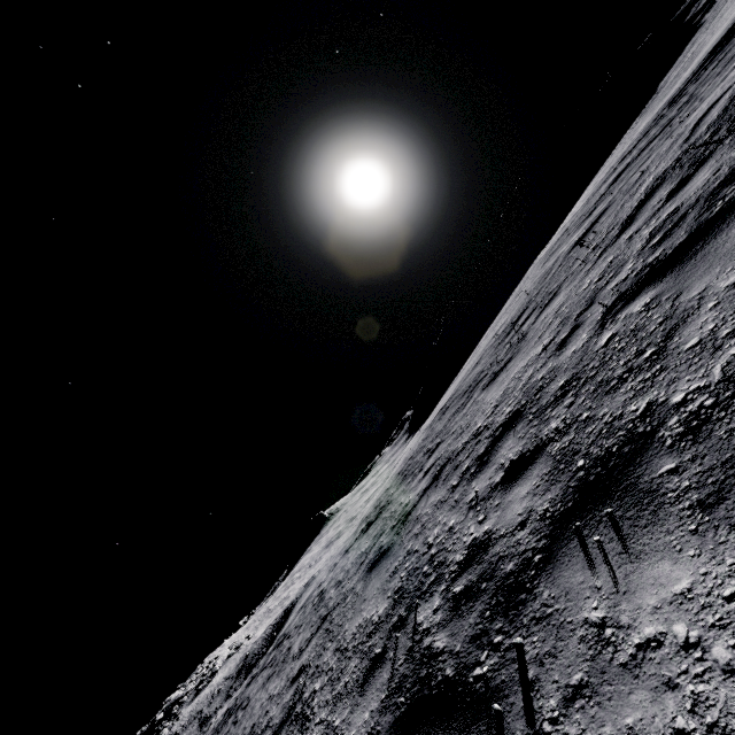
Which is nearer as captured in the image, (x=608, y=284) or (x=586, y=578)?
(x=586, y=578)

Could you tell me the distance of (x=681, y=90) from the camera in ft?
40.8

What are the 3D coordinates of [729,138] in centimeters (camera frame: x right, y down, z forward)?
(399, -252, 404)

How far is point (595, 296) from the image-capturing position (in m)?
4.57

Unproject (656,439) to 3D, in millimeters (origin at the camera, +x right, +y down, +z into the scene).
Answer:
(1616, 402, 2057)

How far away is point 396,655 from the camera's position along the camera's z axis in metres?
3.20

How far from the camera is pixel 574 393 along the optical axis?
332cm

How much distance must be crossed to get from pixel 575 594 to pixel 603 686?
453 mm

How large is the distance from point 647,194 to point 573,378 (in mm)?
4023

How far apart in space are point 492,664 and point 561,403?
2.21 m

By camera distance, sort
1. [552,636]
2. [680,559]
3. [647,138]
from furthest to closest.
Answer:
[647,138] → [552,636] → [680,559]

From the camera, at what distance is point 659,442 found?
2.02 metres

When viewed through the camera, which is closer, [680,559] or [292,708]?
[680,559]

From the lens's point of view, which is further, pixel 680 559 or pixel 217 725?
pixel 217 725

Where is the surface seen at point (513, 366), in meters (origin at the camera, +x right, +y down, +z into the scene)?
(2.50, -0.01, 6.27)

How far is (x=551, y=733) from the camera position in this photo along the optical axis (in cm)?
152

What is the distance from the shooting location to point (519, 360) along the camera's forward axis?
6.20m

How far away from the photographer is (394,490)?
33.9ft

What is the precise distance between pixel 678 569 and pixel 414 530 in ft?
13.6

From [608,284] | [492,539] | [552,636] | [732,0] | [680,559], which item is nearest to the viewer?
[680,559]

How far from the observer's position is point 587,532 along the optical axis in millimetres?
2078

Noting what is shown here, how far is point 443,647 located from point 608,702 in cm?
148

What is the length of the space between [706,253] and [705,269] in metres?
0.25
